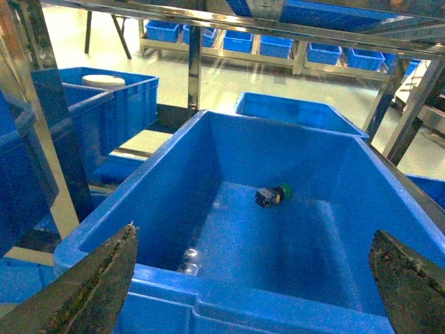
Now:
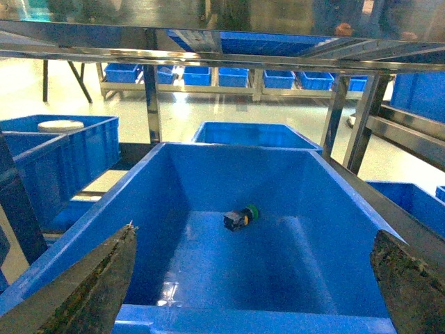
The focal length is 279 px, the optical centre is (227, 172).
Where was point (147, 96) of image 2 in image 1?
[190, 59]
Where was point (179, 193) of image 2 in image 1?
[213, 163]
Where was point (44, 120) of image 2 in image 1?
[88, 73]
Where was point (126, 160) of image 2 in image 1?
[162, 122]
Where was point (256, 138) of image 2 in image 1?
[295, 116]
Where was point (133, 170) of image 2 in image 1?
[174, 136]
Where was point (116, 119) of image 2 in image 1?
[156, 79]
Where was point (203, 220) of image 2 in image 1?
[235, 193]
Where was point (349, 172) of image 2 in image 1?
[390, 163]
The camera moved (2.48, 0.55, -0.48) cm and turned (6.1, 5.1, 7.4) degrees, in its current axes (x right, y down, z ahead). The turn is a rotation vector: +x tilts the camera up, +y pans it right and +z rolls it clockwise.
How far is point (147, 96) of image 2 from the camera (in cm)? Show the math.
Match in image 1: (190, 59)
Lens distortion: small
Corrected for the turn = (190, 59) rotated by (-6.1, -5.1, -7.4) degrees = (154, 98)
Parallax in x = 154 - 147 = 7 px, too small to triangulate
Depth by eye ≈ 95.9 cm
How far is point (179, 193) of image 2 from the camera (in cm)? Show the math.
Match in image 1: (213, 163)
Lens distortion: small
Corrected for the turn = (213, 163) rotated by (-6.1, -5.1, -7.4) degrees = (189, 196)
Parallax in x = 189 - 179 = 10 px
Pixels from centre = 189 - 227 = -38 px
Depth = (focal length · move right - pixels from centre · move ahead) / parallax = (279 · 2.48 - (-38) · (-0.48)) / 10 = (691.92 - 18.24) / 10 = 673.68 / 10 = 67.4 cm
